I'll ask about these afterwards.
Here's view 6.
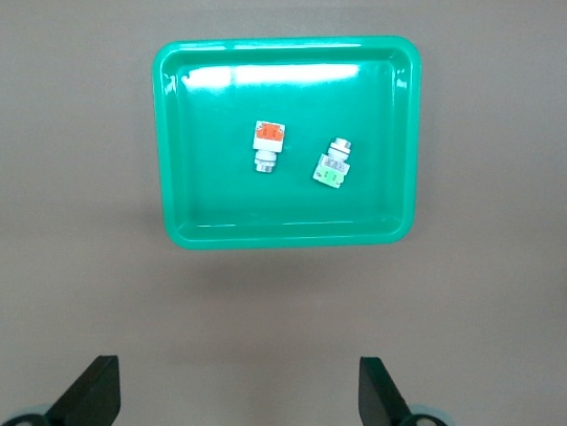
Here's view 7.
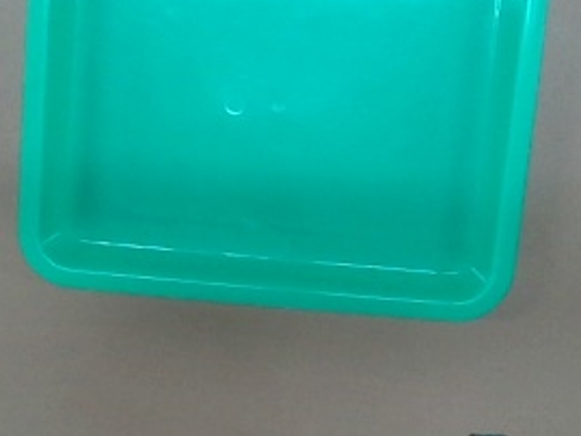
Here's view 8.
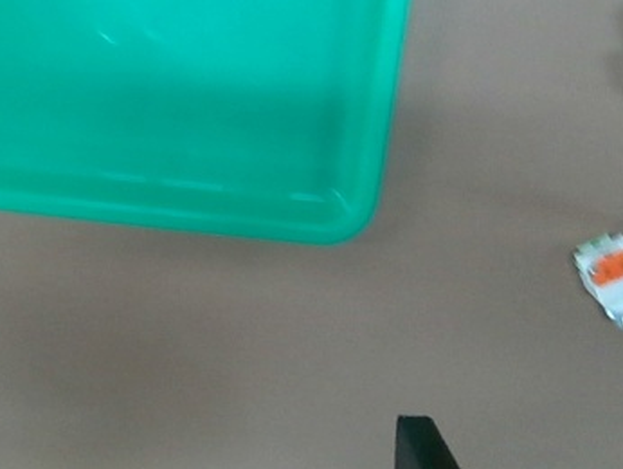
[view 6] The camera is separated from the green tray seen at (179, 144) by 531 millimetres.
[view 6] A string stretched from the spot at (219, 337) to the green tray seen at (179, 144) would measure 287 millimetres.
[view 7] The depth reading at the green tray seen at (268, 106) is 567 millimetres.
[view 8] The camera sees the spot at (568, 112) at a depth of 503 millimetres.
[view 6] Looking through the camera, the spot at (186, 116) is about 530 millimetres away.
